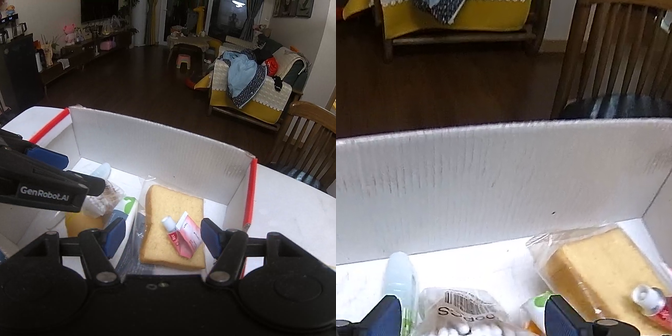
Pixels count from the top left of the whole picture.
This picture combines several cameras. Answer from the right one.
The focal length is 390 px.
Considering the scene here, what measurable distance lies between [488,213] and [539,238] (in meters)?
0.052

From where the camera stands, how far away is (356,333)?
9.2cm

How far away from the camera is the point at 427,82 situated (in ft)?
5.480

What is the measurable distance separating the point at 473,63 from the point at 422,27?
1.027ft

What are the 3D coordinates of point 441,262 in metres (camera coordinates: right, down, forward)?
(-0.044, 0.066, 0.268)

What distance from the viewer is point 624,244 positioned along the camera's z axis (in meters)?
0.272

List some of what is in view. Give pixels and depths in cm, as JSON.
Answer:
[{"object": "box", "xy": [477, 186], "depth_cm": 23.8}, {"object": "swab bag", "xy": [472, 330], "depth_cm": 17.6}]

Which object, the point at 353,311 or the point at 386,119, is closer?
the point at 353,311

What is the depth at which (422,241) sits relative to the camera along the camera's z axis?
0.259 metres

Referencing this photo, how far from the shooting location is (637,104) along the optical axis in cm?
106.4

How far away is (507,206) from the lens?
258 millimetres

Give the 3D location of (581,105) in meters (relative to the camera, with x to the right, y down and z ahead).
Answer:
(0.210, -0.171, 1.035)

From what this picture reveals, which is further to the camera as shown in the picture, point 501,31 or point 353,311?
point 501,31

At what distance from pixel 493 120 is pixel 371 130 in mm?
474

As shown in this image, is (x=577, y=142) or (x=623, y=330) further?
(x=577, y=142)

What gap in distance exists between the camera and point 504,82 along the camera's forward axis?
1749 mm

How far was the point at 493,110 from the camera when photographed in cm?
159.6

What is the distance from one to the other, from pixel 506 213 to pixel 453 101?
1.384 m
